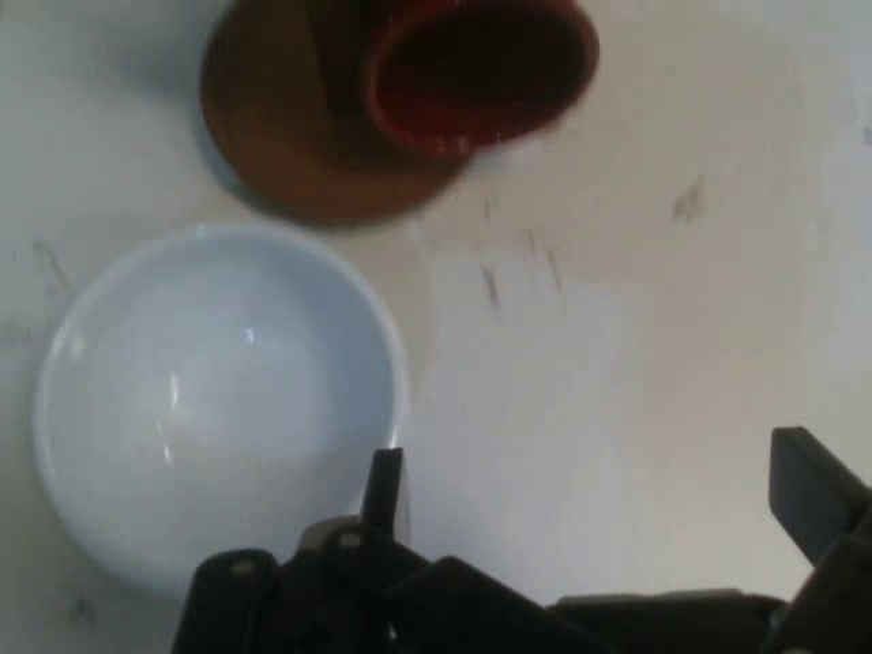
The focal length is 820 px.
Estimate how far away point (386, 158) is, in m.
0.414
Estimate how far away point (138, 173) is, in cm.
42.0
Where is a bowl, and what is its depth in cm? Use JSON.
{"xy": [206, 394], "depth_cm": 37.5}
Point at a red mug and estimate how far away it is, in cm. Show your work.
Position in the image: (477, 67)
Opposite edges: (334, 78), (590, 78)
Size in pixels = 590 − 334 = 256 px
Physical size ≈ 11.6 cm
Distance = focal length × physical size / size in pixels = 820 × 11.6 / 256 = 37.2 cm
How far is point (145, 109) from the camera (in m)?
0.431
